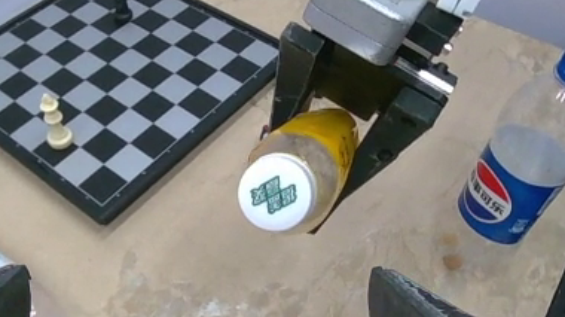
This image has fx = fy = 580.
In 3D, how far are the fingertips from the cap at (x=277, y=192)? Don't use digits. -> eight centimetres
